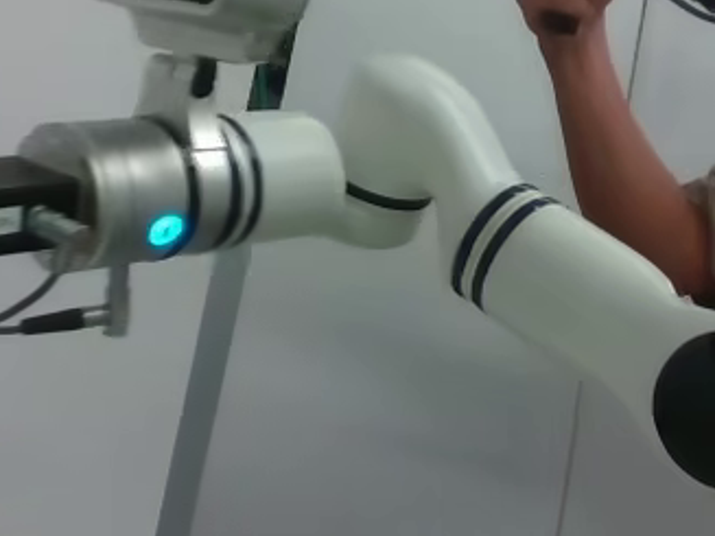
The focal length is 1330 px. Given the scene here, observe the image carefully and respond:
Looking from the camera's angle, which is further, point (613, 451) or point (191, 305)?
point (613, 451)

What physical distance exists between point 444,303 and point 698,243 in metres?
0.386

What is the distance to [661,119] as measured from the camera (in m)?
1.431

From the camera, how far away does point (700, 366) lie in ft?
2.016

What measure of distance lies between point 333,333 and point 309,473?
143 mm

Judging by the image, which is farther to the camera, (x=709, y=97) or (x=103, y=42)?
(x=709, y=97)

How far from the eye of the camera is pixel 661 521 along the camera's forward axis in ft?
4.567

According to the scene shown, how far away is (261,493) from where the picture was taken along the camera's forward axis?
1337 millimetres

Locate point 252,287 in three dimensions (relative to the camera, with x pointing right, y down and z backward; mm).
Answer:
(-107, 20, -1352)

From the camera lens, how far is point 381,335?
4.474ft

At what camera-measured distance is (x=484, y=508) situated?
136.6 cm

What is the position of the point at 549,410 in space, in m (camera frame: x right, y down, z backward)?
(0.198, 0.147, -1.385)

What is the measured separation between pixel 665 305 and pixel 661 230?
39.8 cm

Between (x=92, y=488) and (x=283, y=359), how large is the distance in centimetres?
53.1

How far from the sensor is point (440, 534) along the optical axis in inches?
53.43

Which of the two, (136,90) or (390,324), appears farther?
(390,324)

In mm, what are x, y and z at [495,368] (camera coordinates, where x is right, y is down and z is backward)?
(142, 104, -1379)

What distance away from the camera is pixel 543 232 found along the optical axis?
66.0 centimetres

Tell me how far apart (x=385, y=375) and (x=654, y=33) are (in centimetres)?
46.7

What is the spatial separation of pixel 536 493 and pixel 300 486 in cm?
24.3

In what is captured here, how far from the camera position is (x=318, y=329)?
1.356 meters
